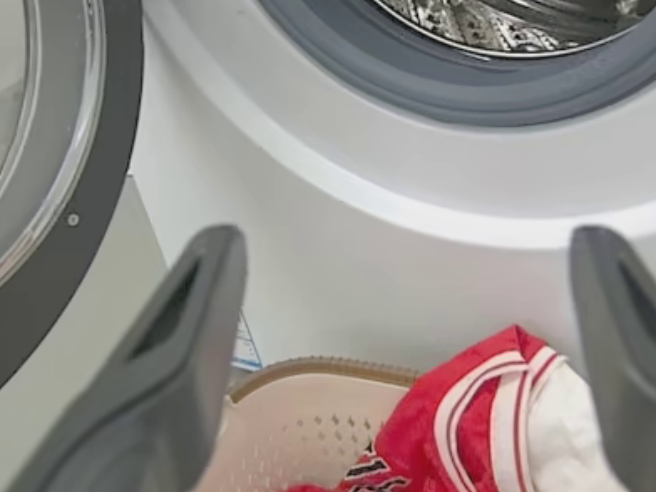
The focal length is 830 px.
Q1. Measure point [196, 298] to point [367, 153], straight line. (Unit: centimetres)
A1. 48.8

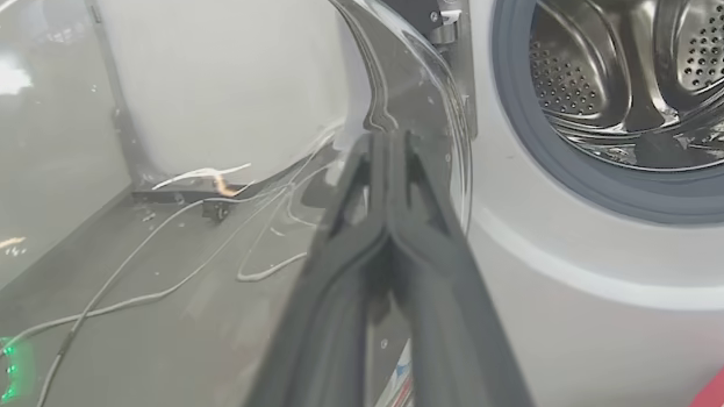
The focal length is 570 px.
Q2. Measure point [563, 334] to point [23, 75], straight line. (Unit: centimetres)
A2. 51.6

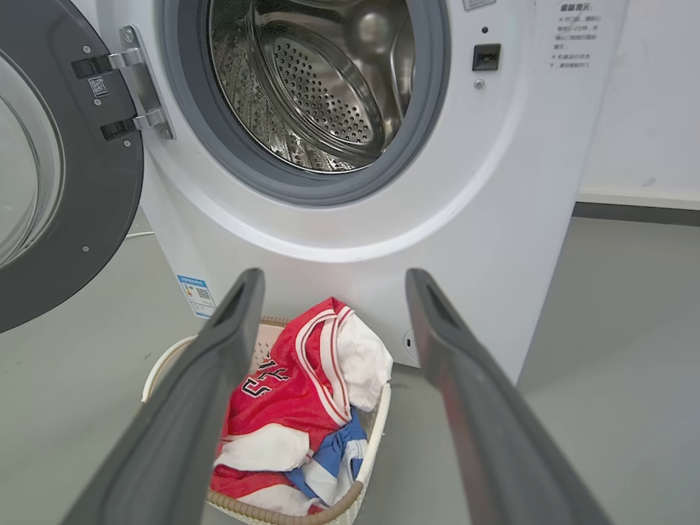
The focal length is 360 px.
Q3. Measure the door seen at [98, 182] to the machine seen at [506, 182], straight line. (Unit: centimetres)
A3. 48.4

